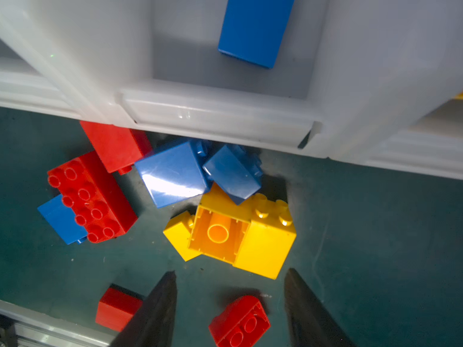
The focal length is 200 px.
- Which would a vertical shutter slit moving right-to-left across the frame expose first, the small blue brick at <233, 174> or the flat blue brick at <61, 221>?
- The small blue brick.
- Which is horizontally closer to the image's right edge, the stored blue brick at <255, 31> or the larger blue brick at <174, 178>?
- The stored blue brick.
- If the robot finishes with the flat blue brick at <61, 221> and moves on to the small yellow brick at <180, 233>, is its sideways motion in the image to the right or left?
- Right.
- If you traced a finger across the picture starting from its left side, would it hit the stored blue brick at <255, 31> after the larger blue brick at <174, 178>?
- Yes.
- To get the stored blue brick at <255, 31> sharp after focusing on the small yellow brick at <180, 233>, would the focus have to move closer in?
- Yes.
